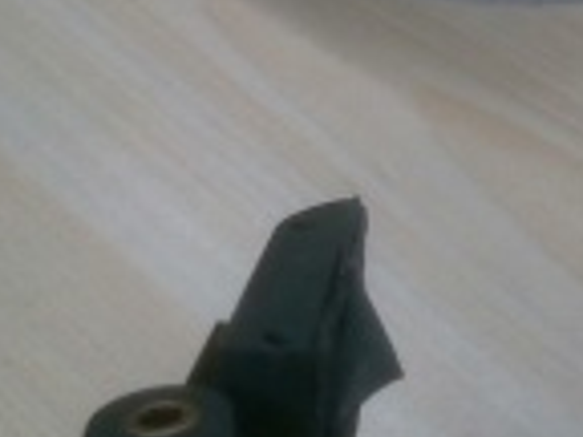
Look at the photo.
Give me the range from the camera to the point at (285, 337). Report lengths in centimeters. Answer in JSON. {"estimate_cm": 7.5}
Give me the range from the camera to the point at (374, 204). Report lengths in centimeters. Answer in JSON. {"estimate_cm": 17.2}
Give me the range from the camera to the point at (447, 70). Report lengths in centimeters. Answer in JSON. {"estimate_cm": 18.7}
Give me the range from the camera to the point at (155, 58). Report lengths in centimeters. Answer in JSON. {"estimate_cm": 20.0}
